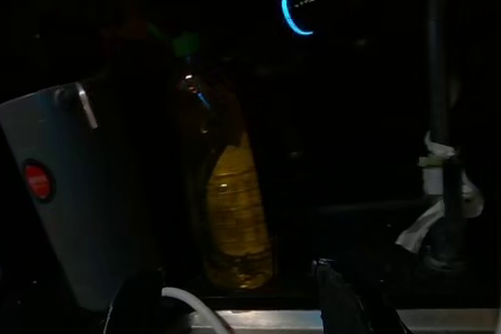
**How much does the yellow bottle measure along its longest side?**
25.2 centimetres

